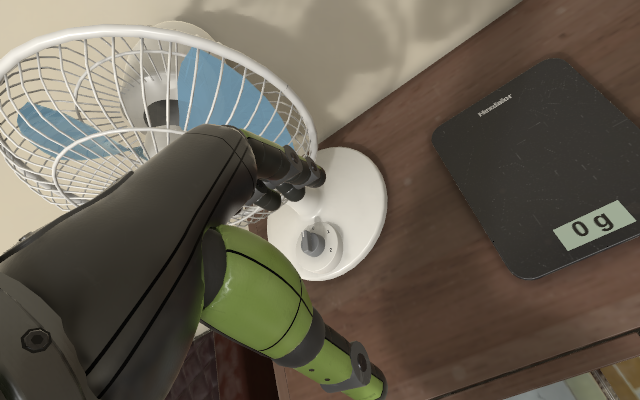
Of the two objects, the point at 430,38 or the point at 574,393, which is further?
the point at 574,393

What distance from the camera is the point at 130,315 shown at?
7.0 cm

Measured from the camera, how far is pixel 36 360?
0.06 meters

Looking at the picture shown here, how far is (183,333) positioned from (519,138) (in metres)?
0.43

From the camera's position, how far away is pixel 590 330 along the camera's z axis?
332mm

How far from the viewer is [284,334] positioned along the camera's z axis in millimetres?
110

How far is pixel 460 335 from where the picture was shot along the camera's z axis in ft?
1.28

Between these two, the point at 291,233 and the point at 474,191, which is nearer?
the point at 474,191

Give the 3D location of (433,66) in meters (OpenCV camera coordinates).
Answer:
(0.168, -0.197, 0.535)

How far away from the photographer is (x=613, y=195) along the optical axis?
343mm

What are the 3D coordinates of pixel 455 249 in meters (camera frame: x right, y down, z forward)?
(0.159, 0.058, 0.425)

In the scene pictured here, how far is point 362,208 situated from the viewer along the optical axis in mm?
491

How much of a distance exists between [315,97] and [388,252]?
0.25 meters

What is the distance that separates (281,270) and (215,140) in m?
0.05

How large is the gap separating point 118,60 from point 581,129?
0.51 m

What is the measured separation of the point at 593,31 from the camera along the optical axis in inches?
16.68

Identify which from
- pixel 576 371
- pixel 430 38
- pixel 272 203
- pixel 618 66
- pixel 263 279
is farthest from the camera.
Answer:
pixel 430 38

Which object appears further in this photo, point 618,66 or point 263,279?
point 618,66

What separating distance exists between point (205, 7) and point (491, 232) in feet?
1.30

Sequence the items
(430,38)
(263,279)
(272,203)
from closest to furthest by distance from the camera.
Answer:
(263,279), (272,203), (430,38)

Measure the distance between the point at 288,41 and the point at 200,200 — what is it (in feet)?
1.33

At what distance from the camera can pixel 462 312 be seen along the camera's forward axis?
39.7 cm

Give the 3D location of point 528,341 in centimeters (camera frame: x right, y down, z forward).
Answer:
(20.4, 13.9, 35.5)
